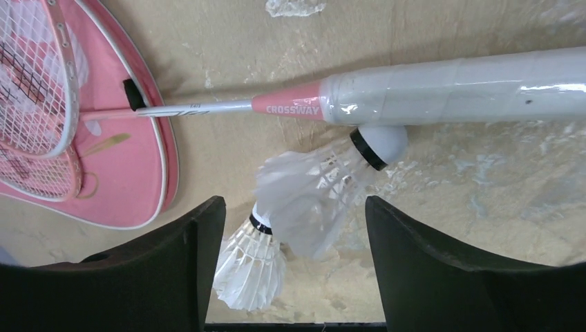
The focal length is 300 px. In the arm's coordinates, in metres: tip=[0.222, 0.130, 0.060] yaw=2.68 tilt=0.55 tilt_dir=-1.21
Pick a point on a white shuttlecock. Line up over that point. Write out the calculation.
White shuttlecock: at (345, 171)
Where the gripper would land: (330, 155)
Offset right in the picture ≈ 0.017 m
Offset up in the picture ≈ 0.010 m (measured parallel to the ground, though from here the point appears below the landing spot)
Picture right, in the arm's axes = (cos(yaw), sin(yaw)) = (cos(2.68), sin(2.68)) = (-0.895, 0.445)
Picture up, in the arm's axes = (-sin(yaw), cos(yaw)) = (-0.445, -0.895)
Move = offset right × picture right + offset up × picture up = 0.017 × (-0.895, 0.445) + 0.010 × (-0.445, -0.895) = (-0.020, -0.001) m
Goal = tip + move = (0.222, 0.130) + (-0.020, -0.001) = (0.202, 0.129) m
Distance to move = √((-0.020)² + (-0.001)²) = 0.02002 m
Lined up already (within 0.02 m)? 0.02002 ≥ 0.02, so no
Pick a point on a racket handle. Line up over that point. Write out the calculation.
Racket handle: at (522, 86)
Where the gripper would land: (330, 155)
Offset right in the picture ≈ 0.081 m
Offset up in the picture ≈ 0.060 m
Picture right, in the arm's axes = (cos(yaw), sin(yaw)) = (cos(2.68), sin(2.68)) = (-0.895, 0.445)
Picture up, in the arm's axes = (-sin(yaw), cos(yaw)) = (-0.445, -0.895)
Move = offset right × picture right + offset up × picture up = 0.081 × (-0.895, 0.445) + 0.060 × (-0.445, -0.895) = (-0.099, -0.018) m
Goal = tip + move = (0.222, 0.130) + (-0.099, -0.018) = (0.123, 0.112) m
Distance to move = √((-0.099)² + (-0.018)²) = 0.101 m
Lined up already (within 0.02 m)? 0.101 ≥ 0.02, so no
